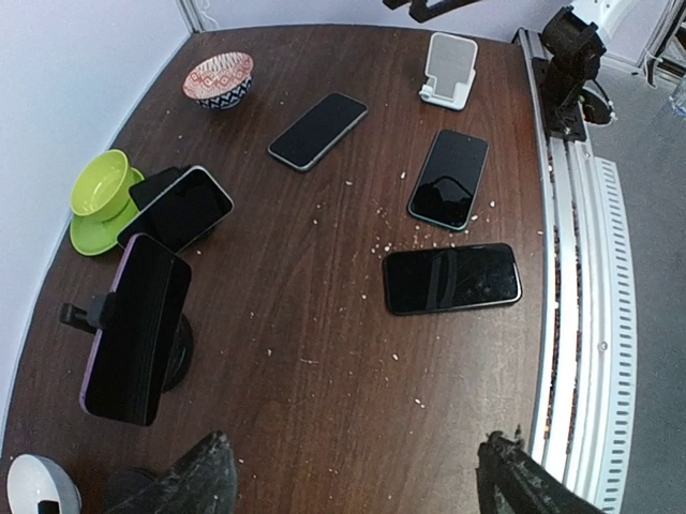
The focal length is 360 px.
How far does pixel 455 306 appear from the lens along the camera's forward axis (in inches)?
14.35

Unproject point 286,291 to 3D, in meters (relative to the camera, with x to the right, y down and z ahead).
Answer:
(-0.073, 0.026, 0.394)

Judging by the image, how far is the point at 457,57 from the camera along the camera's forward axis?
42.3 centimetres

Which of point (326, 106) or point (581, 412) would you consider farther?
point (326, 106)

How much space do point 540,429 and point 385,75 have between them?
537 millimetres

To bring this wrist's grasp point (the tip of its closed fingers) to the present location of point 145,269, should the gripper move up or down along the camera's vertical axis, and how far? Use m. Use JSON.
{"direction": "up", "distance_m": 0.052}

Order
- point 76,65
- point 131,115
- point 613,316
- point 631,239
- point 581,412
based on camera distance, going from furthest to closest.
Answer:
1. point 131,115
2. point 76,65
3. point 631,239
4. point 613,316
5. point 581,412

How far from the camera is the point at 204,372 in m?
0.366

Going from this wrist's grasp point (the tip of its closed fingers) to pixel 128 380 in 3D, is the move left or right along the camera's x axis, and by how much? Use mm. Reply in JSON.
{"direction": "left", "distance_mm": 170}

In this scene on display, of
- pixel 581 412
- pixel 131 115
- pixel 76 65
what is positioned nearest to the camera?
pixel 581 412

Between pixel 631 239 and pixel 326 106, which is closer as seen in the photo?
pixel 631 239

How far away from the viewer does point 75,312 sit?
9.71 inches

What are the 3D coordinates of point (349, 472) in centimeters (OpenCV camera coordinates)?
(-0.3, 20.1, 31.6)

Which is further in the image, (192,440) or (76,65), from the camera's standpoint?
(76,65)

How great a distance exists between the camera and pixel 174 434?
34.0cm

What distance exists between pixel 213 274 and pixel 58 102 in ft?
1.387

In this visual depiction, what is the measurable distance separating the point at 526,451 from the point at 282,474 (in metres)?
0.250

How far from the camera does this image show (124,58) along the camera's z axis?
1.713 ft

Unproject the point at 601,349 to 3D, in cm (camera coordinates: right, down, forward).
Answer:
(27.7, 9.0, 33.0)

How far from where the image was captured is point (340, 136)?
46.6 cm

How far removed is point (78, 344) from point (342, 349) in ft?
1.199

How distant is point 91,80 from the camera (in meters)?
0.464

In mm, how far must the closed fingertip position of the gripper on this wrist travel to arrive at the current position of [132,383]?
219

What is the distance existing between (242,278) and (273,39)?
0.497 meters

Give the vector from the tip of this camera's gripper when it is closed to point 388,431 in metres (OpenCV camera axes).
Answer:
(0.034, 0.107, 0.237)

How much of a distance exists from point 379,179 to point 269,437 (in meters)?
0.325

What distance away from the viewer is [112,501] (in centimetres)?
29.4
